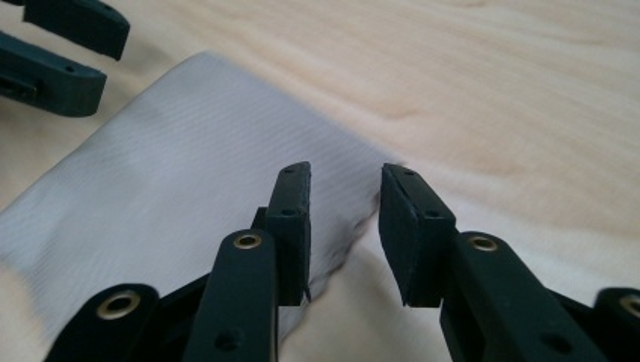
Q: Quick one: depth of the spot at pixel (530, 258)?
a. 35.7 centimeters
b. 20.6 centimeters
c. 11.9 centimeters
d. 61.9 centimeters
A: c
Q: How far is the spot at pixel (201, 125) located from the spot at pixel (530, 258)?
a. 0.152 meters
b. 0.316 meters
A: a
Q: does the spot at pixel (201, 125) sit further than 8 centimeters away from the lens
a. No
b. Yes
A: b
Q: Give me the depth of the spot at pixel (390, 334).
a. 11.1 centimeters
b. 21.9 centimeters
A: a
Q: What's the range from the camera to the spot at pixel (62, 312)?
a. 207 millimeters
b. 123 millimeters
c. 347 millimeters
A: b
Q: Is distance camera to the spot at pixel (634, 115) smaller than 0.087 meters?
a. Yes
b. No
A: b
